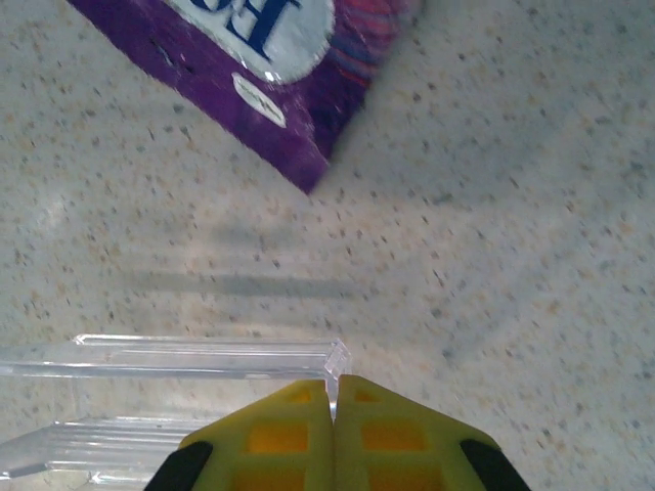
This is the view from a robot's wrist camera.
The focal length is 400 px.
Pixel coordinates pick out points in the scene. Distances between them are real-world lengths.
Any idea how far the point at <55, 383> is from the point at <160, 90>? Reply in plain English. Somewhere around 13.8 cm.
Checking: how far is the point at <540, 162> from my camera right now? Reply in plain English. 14.5 cm from the camera.
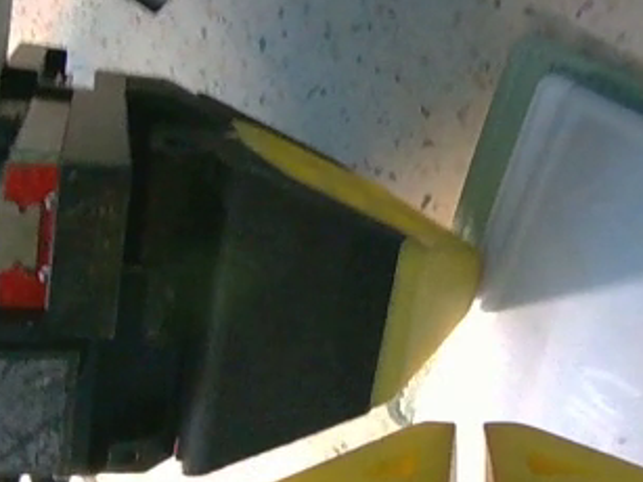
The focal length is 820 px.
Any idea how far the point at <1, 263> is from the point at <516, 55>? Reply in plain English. Somewhere around 11.3 cm.
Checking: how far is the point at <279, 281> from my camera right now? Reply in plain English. 14.6 cm from the camera.
